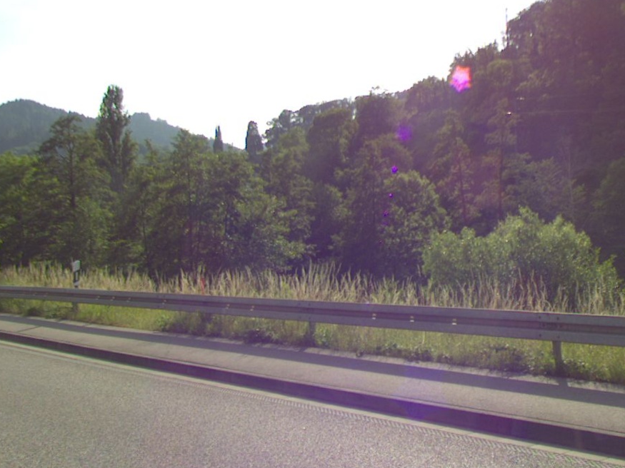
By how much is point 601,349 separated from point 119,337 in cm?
826

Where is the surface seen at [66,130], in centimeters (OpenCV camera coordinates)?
(-1943, -796, 5861)

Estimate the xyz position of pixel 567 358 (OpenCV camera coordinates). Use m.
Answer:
(2.71, 1.28, 7.35)

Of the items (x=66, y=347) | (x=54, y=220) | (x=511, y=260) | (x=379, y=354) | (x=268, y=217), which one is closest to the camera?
(x=379, y=354)

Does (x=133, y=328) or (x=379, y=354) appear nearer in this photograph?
(x=379, y=354)

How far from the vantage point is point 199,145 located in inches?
1677

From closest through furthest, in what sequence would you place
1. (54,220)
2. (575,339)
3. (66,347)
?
1. (575,339)
2. (66,347)
3. (54,220)

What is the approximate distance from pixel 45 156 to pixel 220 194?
23.7 metres

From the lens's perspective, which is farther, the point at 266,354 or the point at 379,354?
the point at 266,354

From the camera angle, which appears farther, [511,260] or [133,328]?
[511,260]

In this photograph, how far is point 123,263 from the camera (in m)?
43.1

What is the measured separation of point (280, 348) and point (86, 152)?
51255mm

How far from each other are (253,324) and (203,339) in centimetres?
81

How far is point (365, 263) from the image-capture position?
259ft

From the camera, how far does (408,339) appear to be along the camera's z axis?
9121mm

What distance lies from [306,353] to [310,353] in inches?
2.4

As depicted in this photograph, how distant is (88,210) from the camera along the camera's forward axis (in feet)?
172

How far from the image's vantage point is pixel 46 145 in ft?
193

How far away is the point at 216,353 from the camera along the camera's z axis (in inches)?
396

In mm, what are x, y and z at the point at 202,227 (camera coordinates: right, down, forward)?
(-7075, -362, 47070)

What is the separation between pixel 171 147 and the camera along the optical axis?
137 ft

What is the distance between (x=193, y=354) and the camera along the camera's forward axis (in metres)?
10.1

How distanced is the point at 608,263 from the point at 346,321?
1705 cm
